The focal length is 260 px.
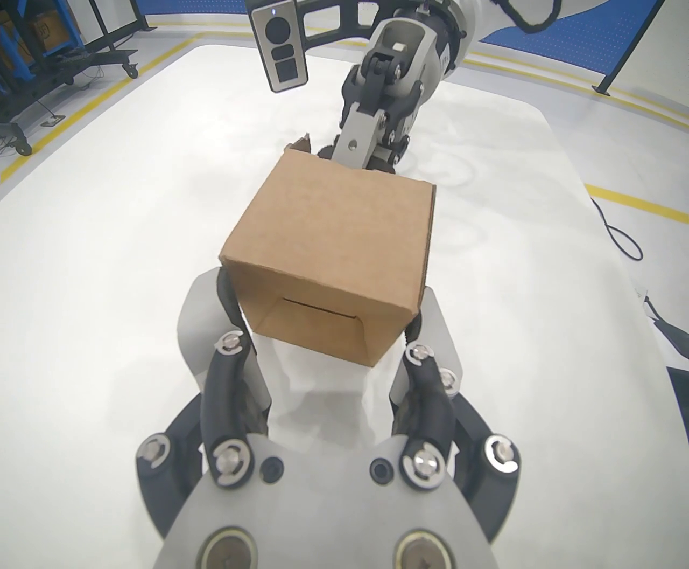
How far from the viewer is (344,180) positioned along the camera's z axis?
0.413ft

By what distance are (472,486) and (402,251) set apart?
8.0 cm

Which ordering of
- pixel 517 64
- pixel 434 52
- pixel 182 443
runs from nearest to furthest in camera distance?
pixel 182 443 → pixel 434 52 → pixel 517 64

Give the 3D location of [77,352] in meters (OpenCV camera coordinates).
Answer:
(-0.154, 0.038, 0.148)

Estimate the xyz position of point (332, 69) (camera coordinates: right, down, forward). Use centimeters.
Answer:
(0.5, -34.7, 39.2)

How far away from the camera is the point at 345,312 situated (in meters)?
0.109

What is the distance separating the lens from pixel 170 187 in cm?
23.0

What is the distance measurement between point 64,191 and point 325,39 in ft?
0.878

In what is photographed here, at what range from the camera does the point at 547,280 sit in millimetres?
206

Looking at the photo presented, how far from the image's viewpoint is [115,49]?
6.932 ft

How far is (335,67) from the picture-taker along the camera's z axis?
39.7 centimetres

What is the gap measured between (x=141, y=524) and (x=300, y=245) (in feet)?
0.481

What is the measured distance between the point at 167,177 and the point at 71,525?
25.8cm

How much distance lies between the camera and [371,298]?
0.312 feet

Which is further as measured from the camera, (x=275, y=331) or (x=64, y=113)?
(x=64, y=113)

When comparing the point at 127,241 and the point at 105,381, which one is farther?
the point at 127,241

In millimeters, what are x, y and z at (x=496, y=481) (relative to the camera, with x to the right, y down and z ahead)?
(43, 50, 63)

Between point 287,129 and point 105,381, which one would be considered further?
point 287,129

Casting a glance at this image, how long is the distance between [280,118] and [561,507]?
16.25 inches

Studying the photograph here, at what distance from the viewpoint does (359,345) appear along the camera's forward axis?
0.133m

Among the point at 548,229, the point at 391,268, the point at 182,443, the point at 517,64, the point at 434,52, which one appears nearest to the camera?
the point at 182,443

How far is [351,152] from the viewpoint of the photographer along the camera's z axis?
0.500 ft

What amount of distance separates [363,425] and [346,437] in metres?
0.011
